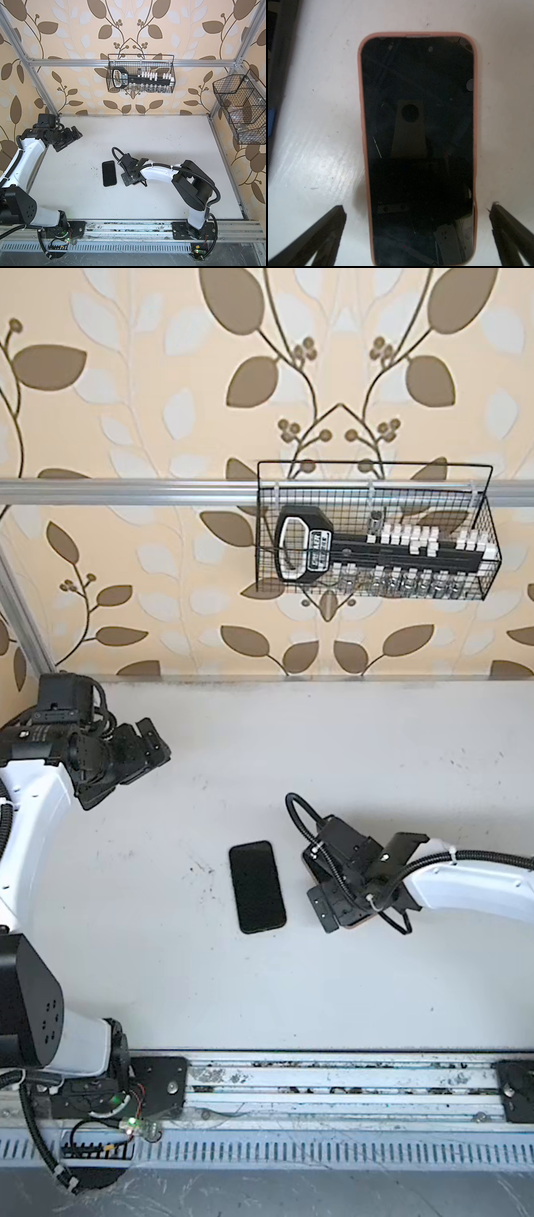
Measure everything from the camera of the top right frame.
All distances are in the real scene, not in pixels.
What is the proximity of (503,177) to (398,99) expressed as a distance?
0.316 ft

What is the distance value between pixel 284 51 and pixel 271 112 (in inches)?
1.42

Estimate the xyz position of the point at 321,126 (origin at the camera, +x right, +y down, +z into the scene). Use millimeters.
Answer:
(-53, -4, 108)

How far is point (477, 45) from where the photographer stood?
0.10 metres

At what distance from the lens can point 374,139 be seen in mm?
101

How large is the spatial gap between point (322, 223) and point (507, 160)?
125mm

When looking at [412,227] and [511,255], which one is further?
[412,227]

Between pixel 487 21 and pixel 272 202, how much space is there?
191mm

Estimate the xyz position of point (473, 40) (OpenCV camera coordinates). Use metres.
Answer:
(0.051, -0.061, 0.098)

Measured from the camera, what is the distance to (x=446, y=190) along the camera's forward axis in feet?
0.34

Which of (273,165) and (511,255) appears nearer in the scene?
(511,255)

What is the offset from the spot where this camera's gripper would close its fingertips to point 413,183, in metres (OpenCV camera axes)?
(0.000, -0.016, 0.009)

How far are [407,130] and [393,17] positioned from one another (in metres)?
0.07

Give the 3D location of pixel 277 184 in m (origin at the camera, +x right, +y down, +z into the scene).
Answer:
(-0.084, 0.033, 0.114)

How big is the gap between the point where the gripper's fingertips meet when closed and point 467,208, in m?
0.04

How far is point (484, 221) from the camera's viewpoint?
111 mm

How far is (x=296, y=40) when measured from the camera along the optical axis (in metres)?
0.10

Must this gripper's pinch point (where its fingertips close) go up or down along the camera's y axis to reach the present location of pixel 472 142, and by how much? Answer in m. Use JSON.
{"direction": "up", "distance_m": 0.042}

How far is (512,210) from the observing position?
0.359 feet

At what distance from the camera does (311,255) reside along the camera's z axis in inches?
2.87

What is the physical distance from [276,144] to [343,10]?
9.4 cm

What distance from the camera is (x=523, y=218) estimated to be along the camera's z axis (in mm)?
110

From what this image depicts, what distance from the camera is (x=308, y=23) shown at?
0.330 ft

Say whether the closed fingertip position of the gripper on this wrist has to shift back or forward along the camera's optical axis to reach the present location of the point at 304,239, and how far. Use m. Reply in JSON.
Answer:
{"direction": "back", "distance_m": 0.024}

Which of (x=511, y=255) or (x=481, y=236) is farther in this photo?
(x=481, y=236)
